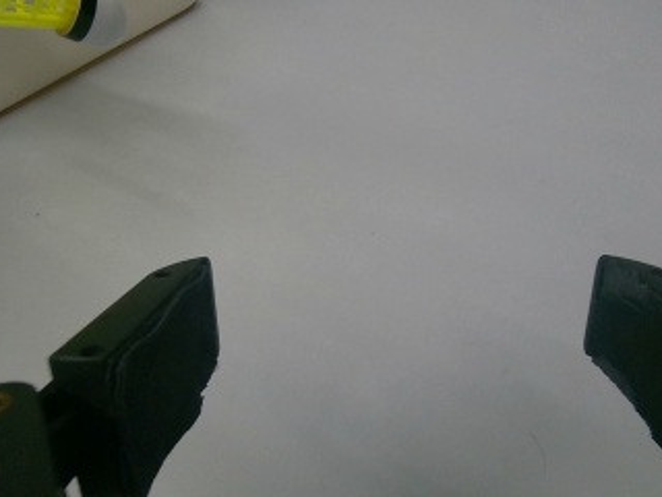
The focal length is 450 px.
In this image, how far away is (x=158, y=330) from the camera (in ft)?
0.242

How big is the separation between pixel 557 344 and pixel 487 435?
0.145 ft

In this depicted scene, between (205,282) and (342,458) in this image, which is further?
(342,458)

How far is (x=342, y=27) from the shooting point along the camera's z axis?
0.347 m

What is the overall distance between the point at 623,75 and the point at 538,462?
0.243 metres

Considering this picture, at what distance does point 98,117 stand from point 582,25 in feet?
1.108

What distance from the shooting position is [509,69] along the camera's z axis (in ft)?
0.919

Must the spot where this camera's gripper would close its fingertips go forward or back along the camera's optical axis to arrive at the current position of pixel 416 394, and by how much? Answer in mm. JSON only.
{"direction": "forward", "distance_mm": 43}

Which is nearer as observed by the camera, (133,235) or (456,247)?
(456,247)

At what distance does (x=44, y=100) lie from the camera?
32.5cm

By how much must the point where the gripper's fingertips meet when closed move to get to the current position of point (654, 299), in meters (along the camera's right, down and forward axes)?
(0.039, 0.002, -0.037)

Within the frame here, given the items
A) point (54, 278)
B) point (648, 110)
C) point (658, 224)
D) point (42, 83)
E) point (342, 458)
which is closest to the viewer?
point (342, 458)

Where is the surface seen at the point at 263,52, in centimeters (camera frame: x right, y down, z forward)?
(-4.9, -14.4, 33.4)

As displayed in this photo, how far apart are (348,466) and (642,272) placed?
10.5 cm

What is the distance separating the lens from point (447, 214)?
20.7 centimetres

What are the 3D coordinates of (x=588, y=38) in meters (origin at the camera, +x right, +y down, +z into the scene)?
(0.177, -0.144, 0.294)

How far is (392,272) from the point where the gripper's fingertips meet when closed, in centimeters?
7.9

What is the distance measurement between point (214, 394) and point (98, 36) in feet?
0.987

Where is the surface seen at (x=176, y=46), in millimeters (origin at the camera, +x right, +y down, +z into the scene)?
(-119, -157, 357)

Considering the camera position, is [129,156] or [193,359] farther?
[129,156]

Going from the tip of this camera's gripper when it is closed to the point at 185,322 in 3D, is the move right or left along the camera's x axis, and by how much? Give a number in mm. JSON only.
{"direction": "left", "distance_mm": 43}

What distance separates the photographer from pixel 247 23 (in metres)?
0.371

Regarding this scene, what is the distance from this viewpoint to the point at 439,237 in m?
0.199

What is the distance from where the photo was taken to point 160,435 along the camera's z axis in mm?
74

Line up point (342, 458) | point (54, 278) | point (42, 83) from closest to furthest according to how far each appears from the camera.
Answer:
point (342, 458) < point (54, 278) < point (42, 83)

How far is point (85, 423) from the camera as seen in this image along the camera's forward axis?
64 mm
